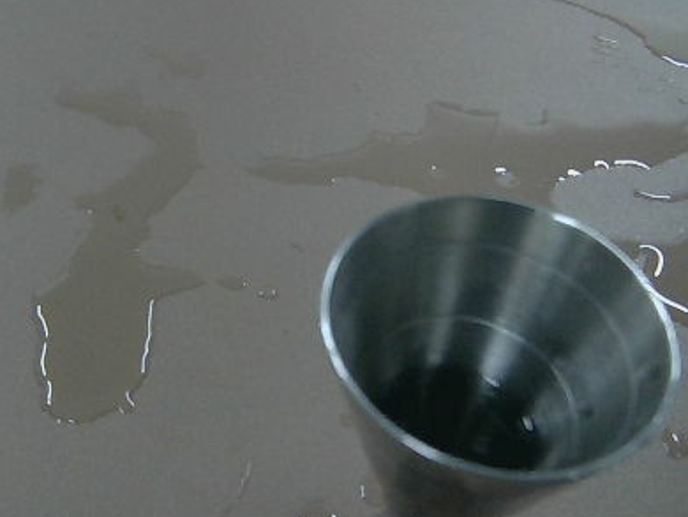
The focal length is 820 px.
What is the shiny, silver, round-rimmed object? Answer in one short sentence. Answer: It is a metal cup.
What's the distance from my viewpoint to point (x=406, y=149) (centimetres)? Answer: 31.2
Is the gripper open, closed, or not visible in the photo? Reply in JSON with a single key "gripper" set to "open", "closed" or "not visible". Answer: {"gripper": "not visible"}
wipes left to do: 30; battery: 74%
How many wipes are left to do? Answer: 30 wipes
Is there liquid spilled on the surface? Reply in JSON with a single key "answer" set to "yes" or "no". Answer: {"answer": "yes"}
